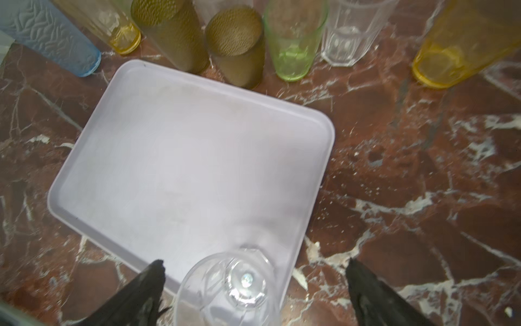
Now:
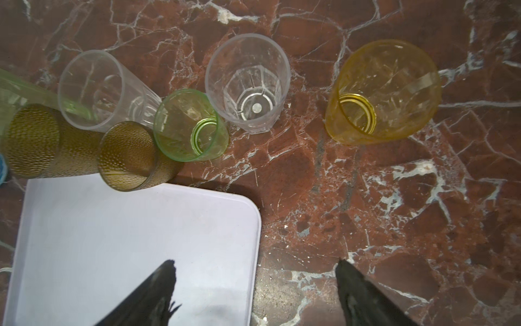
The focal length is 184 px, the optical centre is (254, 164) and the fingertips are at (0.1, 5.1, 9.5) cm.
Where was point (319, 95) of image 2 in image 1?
[409, 43]
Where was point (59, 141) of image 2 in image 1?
[176, 13]
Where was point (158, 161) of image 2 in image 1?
[254, 48]
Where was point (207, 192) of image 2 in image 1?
[282, 104]
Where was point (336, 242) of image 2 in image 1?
[412, 179]
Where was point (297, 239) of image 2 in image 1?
[367, 168]
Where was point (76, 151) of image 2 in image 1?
[183, 29]
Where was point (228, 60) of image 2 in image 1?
out of view
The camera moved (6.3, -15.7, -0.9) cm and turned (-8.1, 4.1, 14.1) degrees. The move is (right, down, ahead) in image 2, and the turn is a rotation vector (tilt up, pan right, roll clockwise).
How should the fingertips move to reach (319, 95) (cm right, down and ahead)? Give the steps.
In image 1: (409, 43)
Lens distortion: small
Without the rotation = (409, 43) rotated by (8.1, -4.1, -14.1) degrees = (366, -27)
Disparity in y = -27 - 95 = -122 px
Pixels from centre = -27 - 164 = -191 px
Depth = (focal length * move down - pixels from centre * move ahead) / disparity = (184 * (-15.7) - (-191) * (-0.9)) / (-122) = (-2888.8 - 171.9) / (-122) = -3060.7 / (-122) = 25.1 cm
Right of the camera: about 9.0 cm
Down from the camera: about -8.7 cm
From the fingertips = (right, down, depth) - fingertips = (9.0, -8.7, 25.1) - (0.1, 5.1, 9.5) = (8.9, -13.8, 15.6) cm
Would closing now pinch that exact spot? no
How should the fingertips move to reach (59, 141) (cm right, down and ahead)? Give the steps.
In image 1: (176, 13)
Lens distortion: small
Without the rotation = (176, 13) rotated by (8.1, -4.1, -14.1) degrees = (103, -13)
Disparity in y = -13 - 141 = -154 px
Pixels from centre = -13 - 164 = -177 px
Depth = (focal length * move down - pixels from centre * move ahead) / disparity = (184 * (-15.7) - (-177) * (-0.9)) / (-154) = (-2888.8 - 159.3) / (-154) = -3048.1 / (-154) = 19.8 cm
Right of the camera: about -21.0 cm
Down from the camera: about -2.3 cm
From the fingertips = (right, down, depth) - fingertips = (-21.0, -2.3, 19.8) - (0.1, 5.1, 9.5) = (-21.1, -7.4, 10.3) cm
Would closing now pinch that exact spot? no
